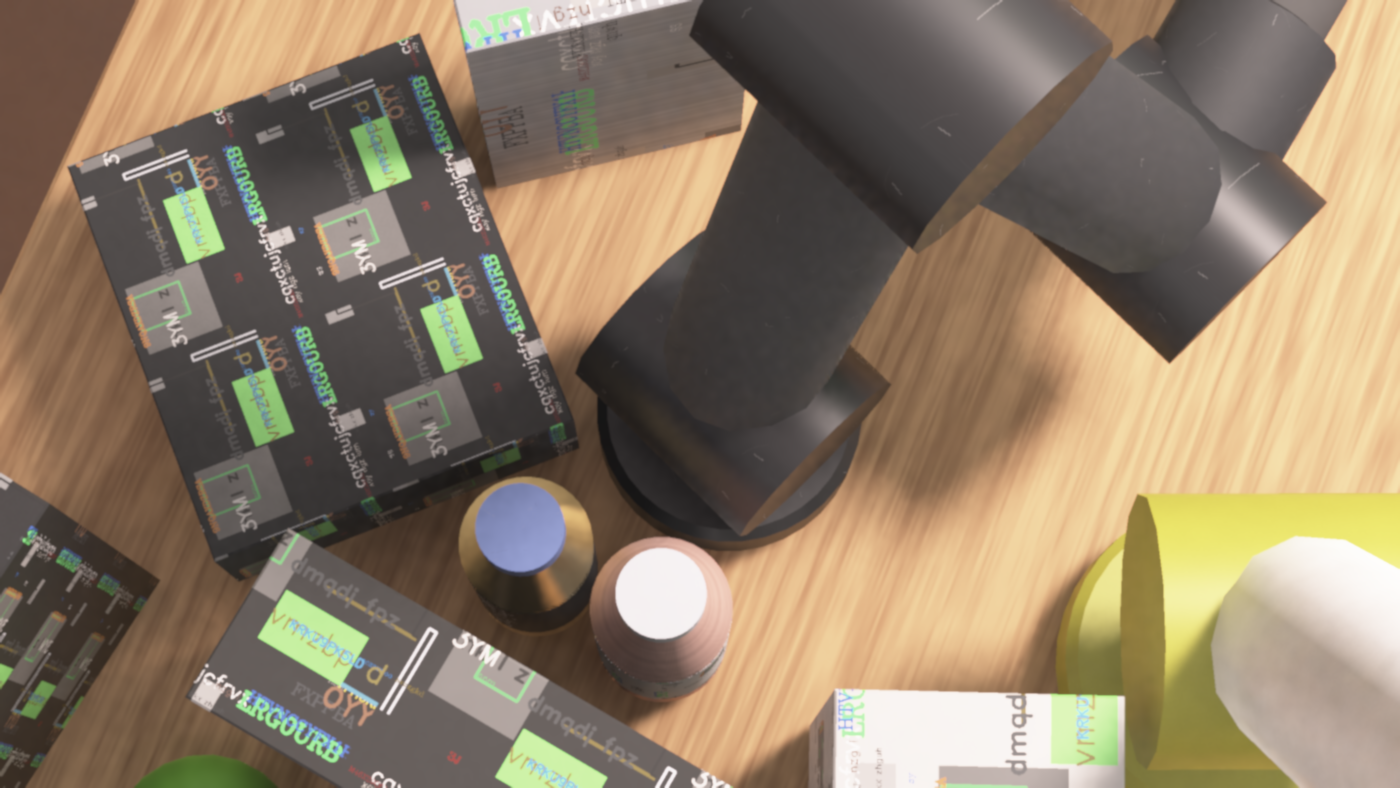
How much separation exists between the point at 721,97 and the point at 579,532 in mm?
184

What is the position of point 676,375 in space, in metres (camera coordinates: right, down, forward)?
(-0.008, -0.006, 0.965)

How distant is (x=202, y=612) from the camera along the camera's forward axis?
1.08m

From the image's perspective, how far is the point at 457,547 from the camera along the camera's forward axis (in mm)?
1091

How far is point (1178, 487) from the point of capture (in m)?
1.10

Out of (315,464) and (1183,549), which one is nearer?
(1183,549)

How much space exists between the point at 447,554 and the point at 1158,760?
0.30 metres

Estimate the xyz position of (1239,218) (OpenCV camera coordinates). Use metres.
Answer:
(0.175, -0.057, 0.927)

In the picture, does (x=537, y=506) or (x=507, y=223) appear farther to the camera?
(x=507, y=223)

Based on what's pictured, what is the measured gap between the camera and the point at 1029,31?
0.72m

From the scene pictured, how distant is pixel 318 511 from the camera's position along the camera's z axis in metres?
1.03

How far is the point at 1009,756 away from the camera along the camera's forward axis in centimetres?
91.4

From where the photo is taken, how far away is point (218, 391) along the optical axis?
1.04 m

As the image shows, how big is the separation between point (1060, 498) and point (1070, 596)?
38mm

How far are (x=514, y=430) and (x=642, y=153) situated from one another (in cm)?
14.2

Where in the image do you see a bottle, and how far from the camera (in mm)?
(661,618), 944 mm

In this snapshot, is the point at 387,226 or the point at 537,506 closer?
the point at 537,506

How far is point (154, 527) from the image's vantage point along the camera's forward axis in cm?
109.1
